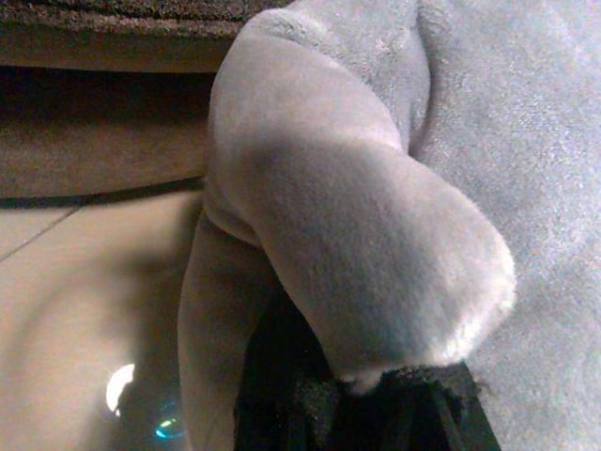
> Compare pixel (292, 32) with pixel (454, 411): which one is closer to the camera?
pixel (454, 411)
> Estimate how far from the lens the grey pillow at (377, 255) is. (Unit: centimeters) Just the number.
5
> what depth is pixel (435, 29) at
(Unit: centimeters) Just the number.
10
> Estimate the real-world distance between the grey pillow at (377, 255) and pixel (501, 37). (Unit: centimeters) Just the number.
8
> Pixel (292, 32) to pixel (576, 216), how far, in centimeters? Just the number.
8
